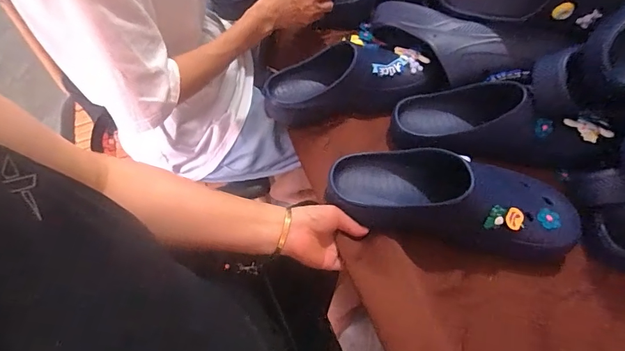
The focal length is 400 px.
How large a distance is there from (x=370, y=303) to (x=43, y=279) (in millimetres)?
343

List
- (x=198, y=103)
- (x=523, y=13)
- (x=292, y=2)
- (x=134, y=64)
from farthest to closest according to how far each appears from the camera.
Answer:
1. (x=198, y=103)
2. (x=292, y=2)
3. (x=523, y=13)
4. (x=134, y=64)

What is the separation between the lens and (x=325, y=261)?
0.49 metres

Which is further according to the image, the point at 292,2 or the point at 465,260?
the point at 292,2

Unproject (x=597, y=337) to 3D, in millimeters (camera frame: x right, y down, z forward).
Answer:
(338, 192, 474)

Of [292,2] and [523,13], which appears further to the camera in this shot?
[292,2]

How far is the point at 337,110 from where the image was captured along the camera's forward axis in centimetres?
61.9

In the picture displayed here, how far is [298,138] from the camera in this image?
2.001 feet

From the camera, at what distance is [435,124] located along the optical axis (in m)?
0.59

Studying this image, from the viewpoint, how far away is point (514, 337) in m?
0.48

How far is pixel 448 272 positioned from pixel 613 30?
34.1 centimetres

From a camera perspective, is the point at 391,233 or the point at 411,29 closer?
the point at 391,233

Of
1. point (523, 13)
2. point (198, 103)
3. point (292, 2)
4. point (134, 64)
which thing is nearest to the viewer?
point (134, 64)

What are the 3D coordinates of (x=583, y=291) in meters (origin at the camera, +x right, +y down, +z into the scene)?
(0.332, 0.142, 0.488)

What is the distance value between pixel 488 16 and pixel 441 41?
71mm

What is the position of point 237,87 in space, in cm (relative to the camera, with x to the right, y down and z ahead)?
(-15.4, -18.2, 81.9)

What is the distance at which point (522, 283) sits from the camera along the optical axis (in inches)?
19.53

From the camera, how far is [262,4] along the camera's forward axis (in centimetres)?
60.2

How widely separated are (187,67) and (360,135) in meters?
0.28

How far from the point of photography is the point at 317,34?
743 mm

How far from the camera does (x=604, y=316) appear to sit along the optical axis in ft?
1.57

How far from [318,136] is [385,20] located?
0.21 m

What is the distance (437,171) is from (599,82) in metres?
0.22
